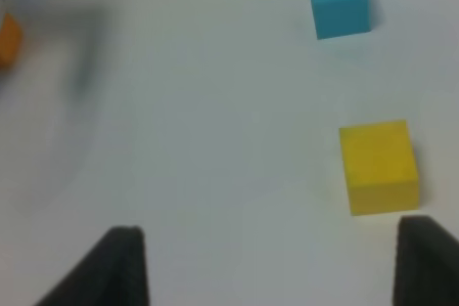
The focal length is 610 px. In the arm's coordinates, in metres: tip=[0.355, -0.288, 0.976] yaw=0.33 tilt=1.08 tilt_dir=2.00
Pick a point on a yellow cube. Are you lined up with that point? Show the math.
Yellow cube: pixel (380, 166)
Spot straight below the gripper: below the picture
Gap right in the picture ≈ 0.042 m
Gap up in the picture ≈ 0.141 m
Picture right, in the arm's axes = (cos(yaw), sin(yaw)) = (cos(0.33), sin(0.33)) = (0.946, 0.324)
Picture up, in the arm's axes = (-sin(yaw), cos(yaw)) = (-0.324, 0.946)
Move = gap right × picture right + gap up × picture up = 0.042 × (0.946, 0.324) + 0.141 × (-0.324, 0.946) = (-0.006, 0.147) m
Target = tip + move = (0.355, -0.288) + (-0.006, 0.147) = (0.349, -0.141) m
Length of the move = √((-0.006)² + 0.147²) = 0.147 m
Lined up (within 0.02 m)? 0.147 ≥ 0.02, so no
